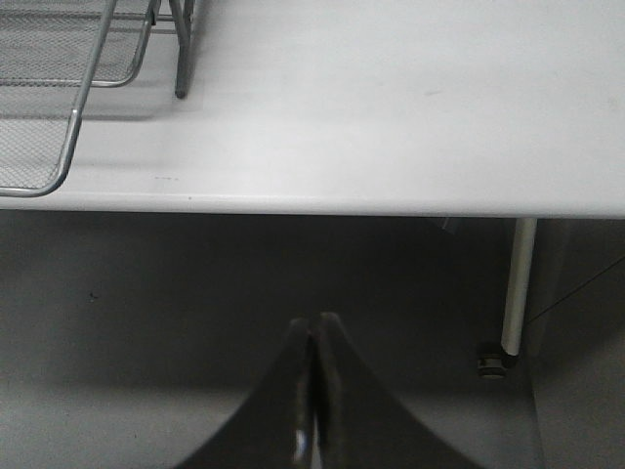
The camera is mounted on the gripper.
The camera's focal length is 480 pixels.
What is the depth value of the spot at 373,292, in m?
Close to 1.175 metres.

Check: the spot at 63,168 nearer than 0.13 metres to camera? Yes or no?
No.

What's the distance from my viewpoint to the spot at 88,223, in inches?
It's roughly 49.4 inches from the lens.

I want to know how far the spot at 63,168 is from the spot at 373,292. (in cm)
About 93.9 centimetres apart.

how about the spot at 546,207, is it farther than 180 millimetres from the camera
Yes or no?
Yes.

